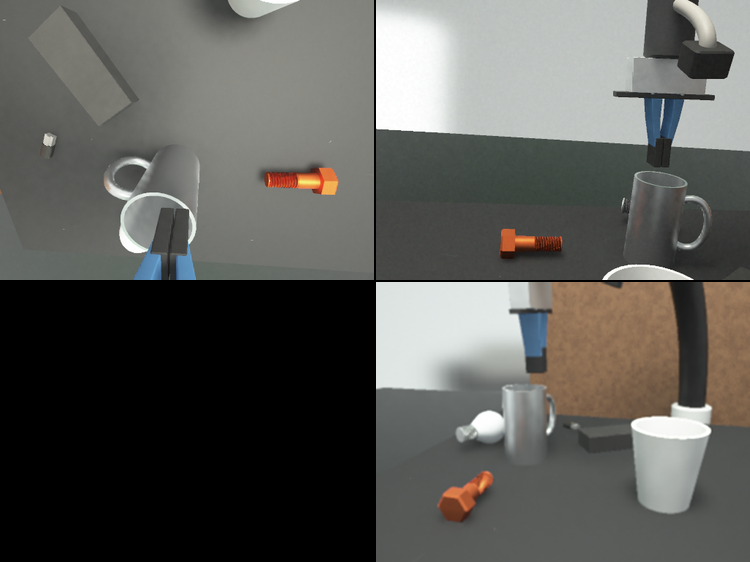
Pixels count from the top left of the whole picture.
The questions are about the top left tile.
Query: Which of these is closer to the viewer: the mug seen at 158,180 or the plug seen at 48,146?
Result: the mug
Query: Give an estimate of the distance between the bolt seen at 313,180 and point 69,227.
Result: 37.4 centimeters
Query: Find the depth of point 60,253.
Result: 149.3 centimeters
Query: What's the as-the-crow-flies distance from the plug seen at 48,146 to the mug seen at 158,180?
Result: 19.1 centimeters
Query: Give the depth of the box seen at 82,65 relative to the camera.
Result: 21.1 centimeters
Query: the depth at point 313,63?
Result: 21.5 centimeters
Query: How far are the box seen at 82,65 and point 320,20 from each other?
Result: 25.4 centimeters
